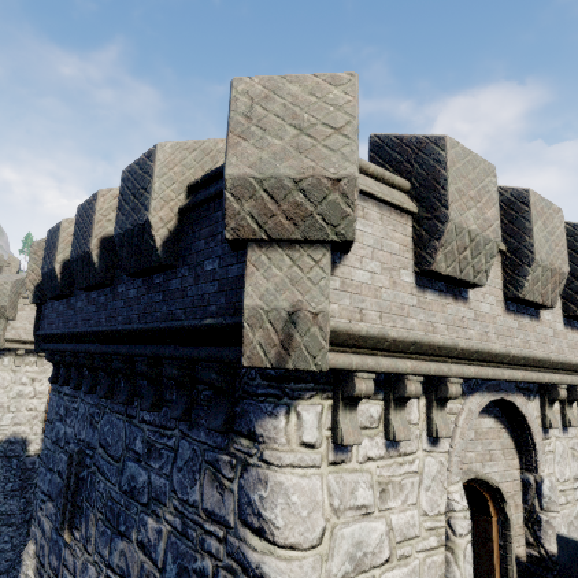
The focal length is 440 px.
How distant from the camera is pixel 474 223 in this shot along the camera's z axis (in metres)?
6.14

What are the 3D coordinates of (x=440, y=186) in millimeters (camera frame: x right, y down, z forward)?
(1898, -1331, 5901)

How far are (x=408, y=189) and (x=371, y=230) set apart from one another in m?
1.16

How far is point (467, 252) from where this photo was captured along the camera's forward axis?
619cm

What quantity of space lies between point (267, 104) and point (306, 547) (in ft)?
15.7

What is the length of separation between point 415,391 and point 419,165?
9.84ft

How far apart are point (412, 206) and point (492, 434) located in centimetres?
507

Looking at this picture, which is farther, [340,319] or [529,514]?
[529,514]

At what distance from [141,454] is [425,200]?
5858 mm

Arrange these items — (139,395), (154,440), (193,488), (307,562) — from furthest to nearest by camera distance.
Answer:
(139,395) → (154,440) → (193,488) → (307,562)

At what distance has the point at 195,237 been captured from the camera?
5900mm

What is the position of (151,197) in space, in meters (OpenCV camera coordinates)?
(-1.97, -1.31, 5.98)

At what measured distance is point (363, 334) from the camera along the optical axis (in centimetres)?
511

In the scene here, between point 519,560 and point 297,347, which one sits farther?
point 519,560

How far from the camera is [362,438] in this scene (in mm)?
5427

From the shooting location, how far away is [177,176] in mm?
6277

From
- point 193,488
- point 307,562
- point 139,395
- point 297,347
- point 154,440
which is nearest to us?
point 297,347

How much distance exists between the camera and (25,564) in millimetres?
10488

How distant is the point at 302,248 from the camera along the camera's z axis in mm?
4667

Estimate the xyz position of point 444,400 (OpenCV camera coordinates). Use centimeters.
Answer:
(218, 159, 677)

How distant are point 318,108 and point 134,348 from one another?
15.4 feet

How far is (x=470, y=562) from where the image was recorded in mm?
6730

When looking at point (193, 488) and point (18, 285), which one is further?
point (18, 285)
